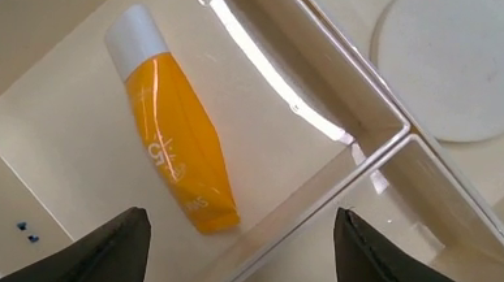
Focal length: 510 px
[request] Pushing a blind up over this picture from the bottom, which disappears first: the orange tube at x=169, y=139 or the round puff at x=462, y=57?
[reply] the orange tube
[request] If you crop this photo a little at a time from the top edge, which of the orange tube at x=169, y=139 or the round puff at x=462, y=57 gets cut off first?
[reply] the round puff
[request] Sweeping a vertical line from the image's left edge toward its right, would it reach the orange tube at x=169, y=139 before the round puff at x=462, y=57?
[reply] yes
[request] In which direction, leftward or rightward from the camera, would a sideways sweep of the orange tube at x=169, y=139 bring it into contact with the round puff at x=462, y=57?
[reply] rightward
